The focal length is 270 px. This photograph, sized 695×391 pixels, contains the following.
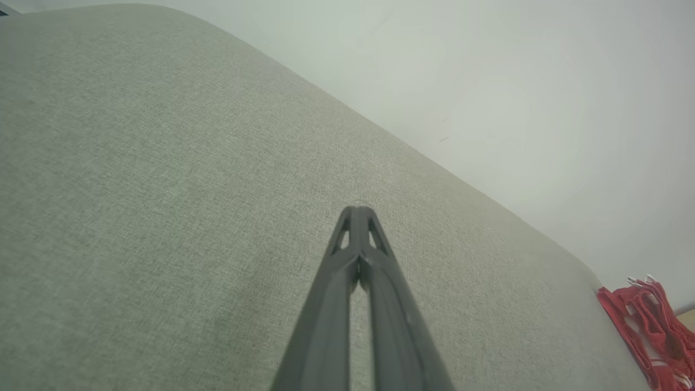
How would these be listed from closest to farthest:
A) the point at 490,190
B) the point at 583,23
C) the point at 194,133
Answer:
the point at 194,133
the point at 583,23
the point at 490,190

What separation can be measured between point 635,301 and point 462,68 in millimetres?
537

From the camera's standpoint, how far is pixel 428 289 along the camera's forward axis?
232 millimetres

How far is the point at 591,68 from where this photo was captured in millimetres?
528

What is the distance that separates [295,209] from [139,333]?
0.402ft

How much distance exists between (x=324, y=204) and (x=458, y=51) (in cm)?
50.6

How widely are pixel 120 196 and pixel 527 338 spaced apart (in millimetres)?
367

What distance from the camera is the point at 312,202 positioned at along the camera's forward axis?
0.741 feet

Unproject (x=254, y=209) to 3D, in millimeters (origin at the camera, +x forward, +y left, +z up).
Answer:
(194, 70, -2)

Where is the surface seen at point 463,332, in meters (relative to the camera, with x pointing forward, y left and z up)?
(0.224, -0.098, -0.109)

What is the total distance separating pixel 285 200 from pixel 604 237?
1.04m

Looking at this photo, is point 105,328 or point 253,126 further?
point 253,126

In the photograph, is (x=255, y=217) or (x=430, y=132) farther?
(x=430, y=132)

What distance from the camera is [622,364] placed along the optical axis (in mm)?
342

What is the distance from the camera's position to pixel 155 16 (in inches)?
12.67

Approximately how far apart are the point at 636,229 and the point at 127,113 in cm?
120.6

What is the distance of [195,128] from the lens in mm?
214

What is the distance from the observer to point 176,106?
0.22m

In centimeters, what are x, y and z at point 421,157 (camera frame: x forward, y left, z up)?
(43.9, -11.9, 8.1)

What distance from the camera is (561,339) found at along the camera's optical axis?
0.29m

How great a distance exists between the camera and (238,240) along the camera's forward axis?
6.85 inches

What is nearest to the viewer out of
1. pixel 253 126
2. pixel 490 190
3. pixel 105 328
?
pixel 105 328

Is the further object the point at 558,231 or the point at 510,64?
the point at 558,231
